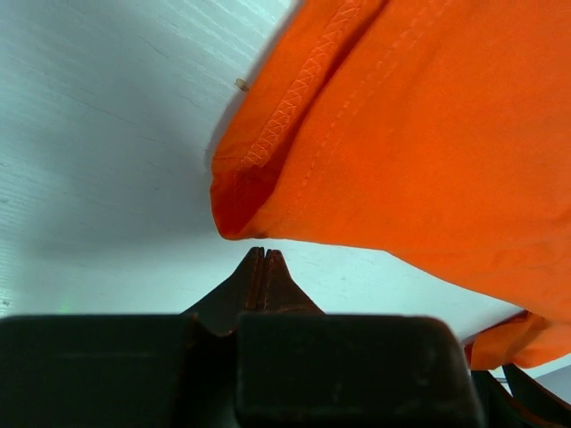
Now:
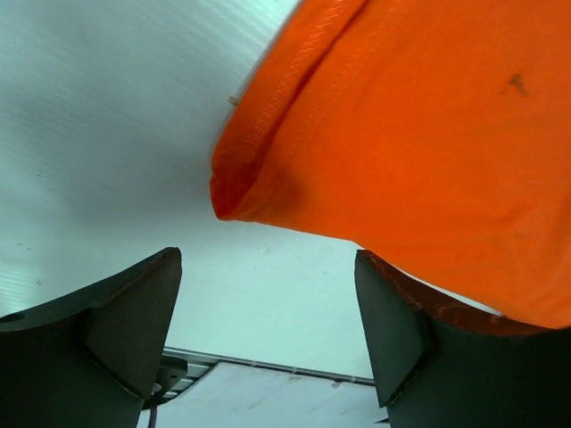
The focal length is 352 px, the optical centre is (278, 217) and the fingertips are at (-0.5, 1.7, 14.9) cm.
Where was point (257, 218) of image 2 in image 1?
[272, 234]
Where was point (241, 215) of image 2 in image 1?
[252, 233]
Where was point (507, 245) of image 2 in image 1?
[553, 247]
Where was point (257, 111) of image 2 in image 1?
[274, 99]
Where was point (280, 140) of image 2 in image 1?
[305, 137]
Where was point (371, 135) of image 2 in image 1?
[419, 128]
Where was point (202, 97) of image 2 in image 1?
[200, 80]
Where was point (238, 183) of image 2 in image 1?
[247, 191]
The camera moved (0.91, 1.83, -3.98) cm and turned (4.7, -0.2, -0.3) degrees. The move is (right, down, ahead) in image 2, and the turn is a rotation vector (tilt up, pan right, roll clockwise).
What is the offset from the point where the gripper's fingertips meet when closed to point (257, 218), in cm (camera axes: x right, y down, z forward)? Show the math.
In image 1: (272, 234)
Lens distortion: small
With the camera's turn undone = (272, 234) rotated by (-4.7, 0.2, 0.3) degrees = (273, 263)
Shift in y = 263 - 218 = 45 px
Pixels from centre = 263 - 217 = 46 px
Depth = (focal length · move down - pixels from centre · move ahead) / shift = (352 · 1.83 - 46 · (-3.98)) / 45 = (644.16 - (-183.08)) / 45 = 827.24 / 45 = 18.4 cm
Right of the camera = (x - centre x) · depth / focal length = (257 - 278) · 18.4 / 352 = -1.1 cm
Down from the camera = (y - centre y) · depth / focal length = (218 - 217) · 18.4 / 352 = 0.1 cm
From the fingertips = (right, down, depth) - fingertips = (-1.1, 0.1, 18.4) - (-0.5, 1.7, 14.9) = (-0.6, -1.6, 3.5) cm
If I closed now, would that point be between the fingertips? no
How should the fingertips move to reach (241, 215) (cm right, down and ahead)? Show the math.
In image 1: (252, 233)
Lens distortion: small
With the camera's turn undone = (252, 233) rotated by (-4.7, 0.2, 0.3) degrees = (253, 262)
Shift in y = 262 - 215 = 47 px
Pixels from centre = 262 - 217 = 45 px
Depth = (focal length · move down - pixels from centre · move ahead) / shift = (352 · 1.83 - 45 · (-3.98)) / 47 = (644.16 - (-179.1)) / 47 = 823.26 / 47 = 17.5 cm
Right of the camera = (x - centre x) · depth / focal length = (241 - 278) · 17.5 / 352 = -1.8 cm
Down from the camera = (y - centre y) · depth / focal length = (215 - 217) · 17.5 / 352 = -0.1 cm
From the fingertips = (right, down, depth) - fingertips = (-1.8, -0.1, 17.5) - (-0.5, 1.7, 14.9) = (-1.3, -1.8, 2.6) cm
If I closed now, would that point be between the fingertips? no
